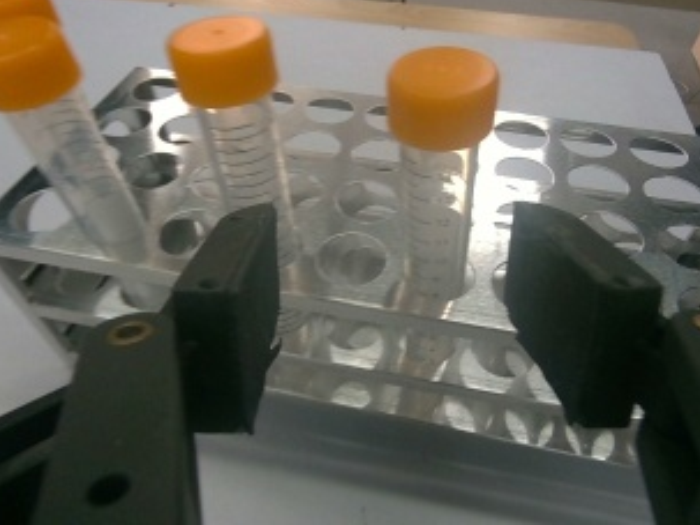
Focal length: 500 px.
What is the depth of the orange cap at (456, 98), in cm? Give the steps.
Real size ≈ 1.9 cm
Endpoints: (389, 98), (495, 98)
Size in the image = 495 − 389 = 106 px
Distance = focal length × real size / size in the image = 500 × 1.9 / 106 = 9.0 cm
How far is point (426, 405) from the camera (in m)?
0.170
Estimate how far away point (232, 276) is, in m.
0.075
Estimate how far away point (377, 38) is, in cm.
39.2
